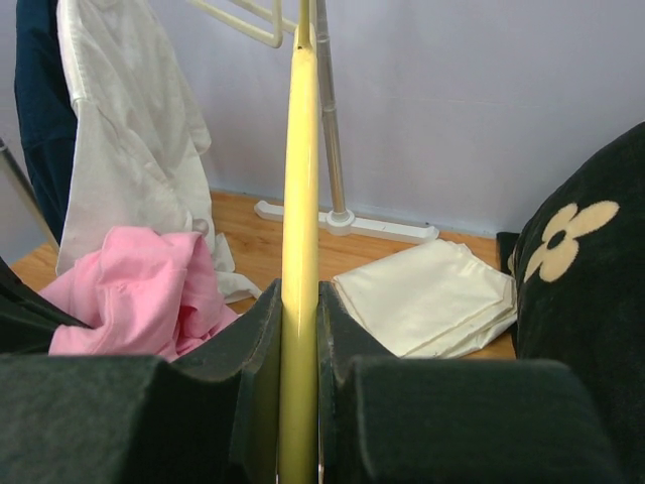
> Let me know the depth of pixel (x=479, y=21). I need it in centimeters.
56.7 centimeters
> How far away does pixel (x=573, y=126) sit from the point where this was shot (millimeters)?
595 millimeters
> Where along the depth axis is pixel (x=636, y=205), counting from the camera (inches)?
13.2 inches
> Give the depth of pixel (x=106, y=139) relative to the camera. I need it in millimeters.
357 millimeters
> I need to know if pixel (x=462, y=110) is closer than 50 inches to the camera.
yes
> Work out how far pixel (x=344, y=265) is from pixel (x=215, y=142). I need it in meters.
0.446 meters
